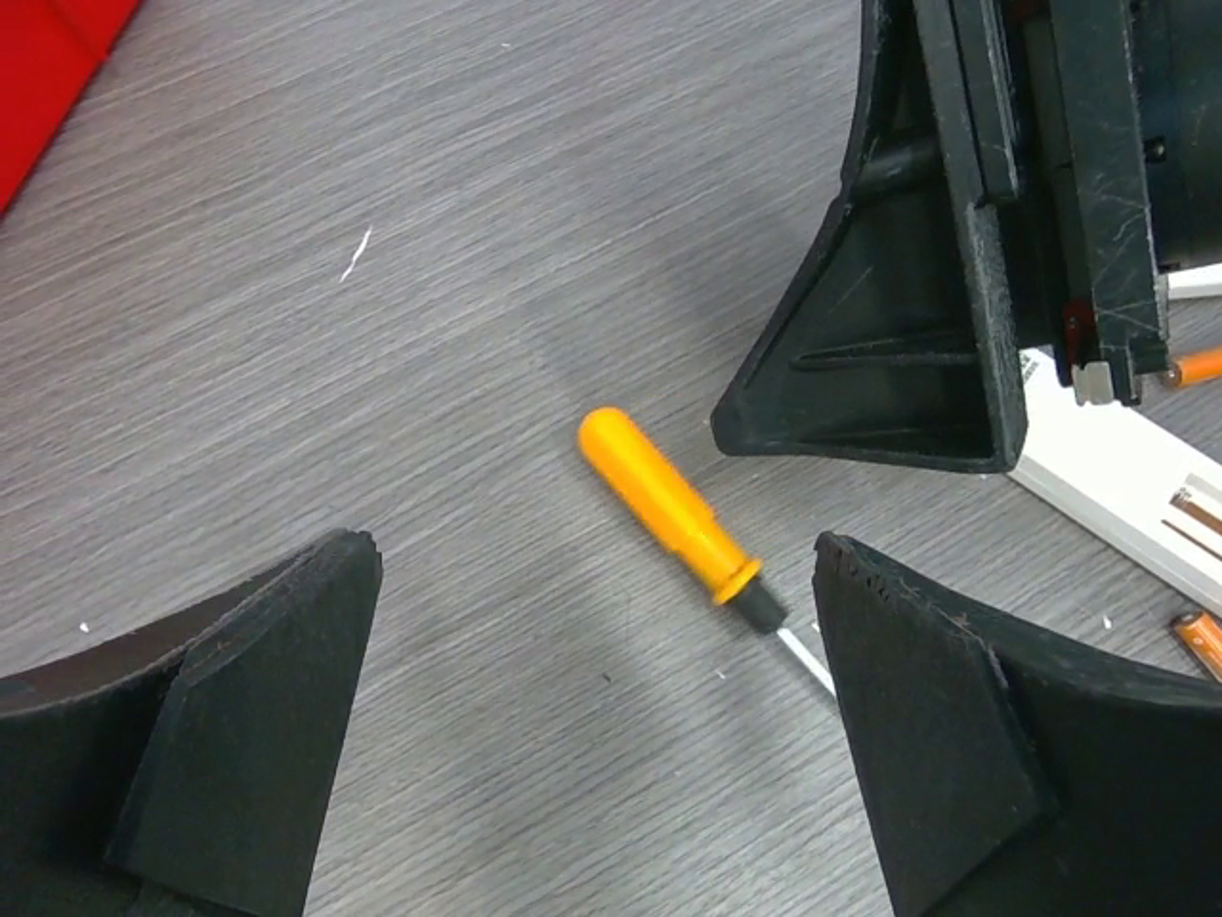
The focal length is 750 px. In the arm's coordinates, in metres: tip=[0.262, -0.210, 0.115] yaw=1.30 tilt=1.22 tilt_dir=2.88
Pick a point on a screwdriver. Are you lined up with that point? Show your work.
Screwdriver: pixel (621, 453)
Going straight down, the gripper lands at: (605, 623)
Offset right in the picture ≈ 0.006 m
Offset up in the picture ≈ 0.050 m
Picture right, in the arm's axes = (cos(yaw), sin(yaw)) = (cos(1.30), sin(1.30)) = (0.267, 0.964)
Picture up, in the arm's axes = (-sin(yaw), cos(yaw)) = (-0.964, 0.267)
Move = offset right · picture right + offset up · picture up = 0.006 · (0.267, 0.964) + 0.050 · (-0.964, 0.267) = (-0.047, 0.019) m
Target = tip + move = (0.262, -0.210) + (-0.047, 0.019) = (0.215, -0.191) m
Distance to move = √((-0.047)² + 0.019²) = 0.051 m
Lined up (within 0.02 m)? 0.051 ≥ 0.02, so no
